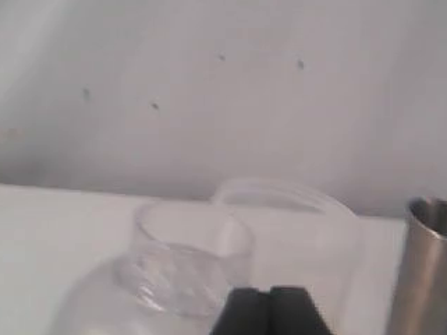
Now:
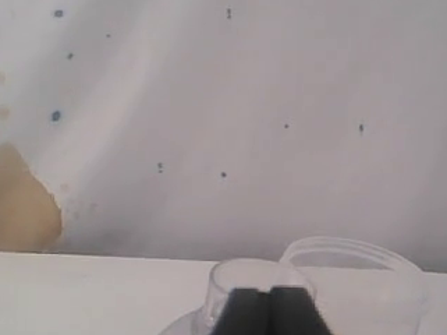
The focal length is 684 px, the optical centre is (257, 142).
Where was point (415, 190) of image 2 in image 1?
[354, 132]
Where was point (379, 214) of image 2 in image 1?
[316, 154]
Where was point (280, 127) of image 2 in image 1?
[219, 59]
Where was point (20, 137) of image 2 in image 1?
out of view
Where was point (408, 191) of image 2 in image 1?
[347, 133]
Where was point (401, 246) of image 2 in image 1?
[336, 188]
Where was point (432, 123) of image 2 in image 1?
[376, 64]
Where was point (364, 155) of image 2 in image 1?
[304, 93]
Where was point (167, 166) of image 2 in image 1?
[95, 93]
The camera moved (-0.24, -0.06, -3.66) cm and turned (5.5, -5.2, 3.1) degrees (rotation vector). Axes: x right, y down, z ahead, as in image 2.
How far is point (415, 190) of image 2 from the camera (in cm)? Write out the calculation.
Same point in image 1: (354, 132)
Lens distortion: small
Without the rotation = (354, 132) rotated by (-5.5, 5.2, -3.1) degrees = (420, 191)
Shift in x = 420 - 415 = 5 px, too small to triangulate
Depth ≈ 80.5 cm
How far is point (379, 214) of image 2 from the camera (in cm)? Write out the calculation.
Same point in image 1: (316, 154)
Lens distortion: small
Without the rotation = (316, 154) rotated by (-5.5, 5.2, -3.1) degrees = (382, 216)
Shift in x = 382 - 379 = 3 px, too small to triangulate
Depth ≈ 80.1 cm
